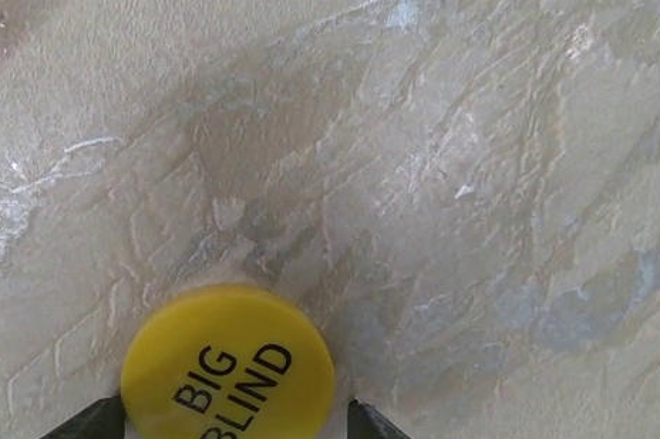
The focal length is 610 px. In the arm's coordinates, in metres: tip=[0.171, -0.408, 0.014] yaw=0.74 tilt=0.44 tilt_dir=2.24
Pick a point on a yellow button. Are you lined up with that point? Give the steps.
Yellow button: pixel (225, 384)
Where the gripper would land: (234, 412)
Gap right in the picture ≈ -0.002 m
Gap up in the picture ≈ 0.008 m
Picture right, in the arm's axes = (cos(yaw), sin(yaw)) = (cos(0.74), sin(0.74)) = (0.738, 0.674)
Picture up, in the arm's axes = (-sin(yaw), cos(yaw)) = (-0.674, 0.738)
Move = gap right × picture right + gap up × picture up = -0.002 × (0.738, 0.674) + 0.008 × (-0.674, 0.738) = (-0.007, 0.005) m
Goal = tip + move = (0.171, -0.408) + (-0.007, 0.005) = (0.164, -0.403) m
Length of the move = √((-0.007)² + 0.005²) = 0.009 m
Lined up (within 0.02 m)? 0.009 < 0.02, so yes
